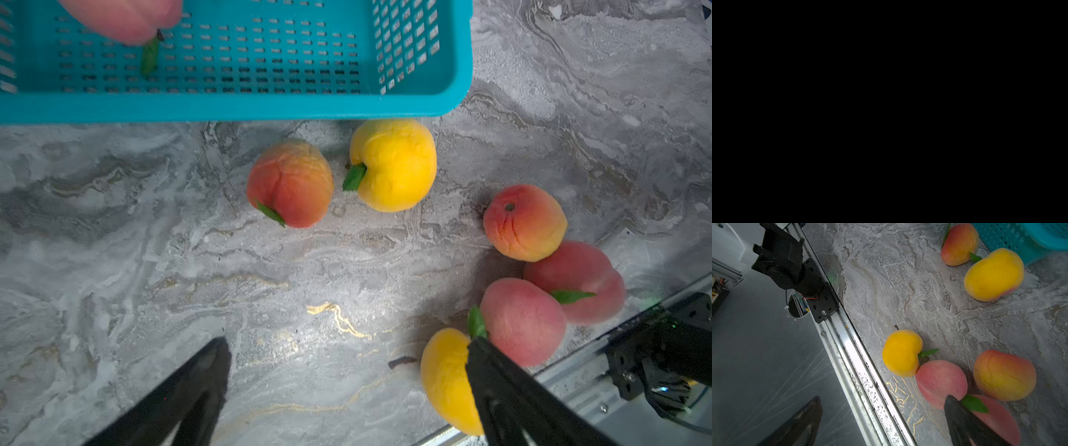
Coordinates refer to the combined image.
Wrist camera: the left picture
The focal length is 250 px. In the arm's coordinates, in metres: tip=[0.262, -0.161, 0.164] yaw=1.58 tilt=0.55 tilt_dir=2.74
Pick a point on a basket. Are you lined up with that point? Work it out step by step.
Basket: at (230, 108)
Spot straight below the gripper: (313, 272)
Gap right in the picture ≈ -0.053 m
Gap up in the picture ≈ 0.103 m
Picture right, in the arm's axes = (cos(yaw), sin(yaw)) = (cos(1.58), sin(1.58)) = (-0.009, 1.000)
Picture up, in the arm's axes = (-sin(yaw), cos(yaw)) = (-1.000, -0.009)
Move = gap right · picture right + gap up · picture up = -0.053 · (-0.009, 1.000) + 0.103 · (-1.000, -0.009) = (-0.103, -0.054) m
Goal = tip + move = (0.262, -0.161) + (-0.103, -0.054) = (0.159, -0.215) m
Length of the move = √((-0.103)² + (-0.054)²) = 0.116 m
Lined up (within 0.02 m)? 0.116 ≥ 0.02, so no
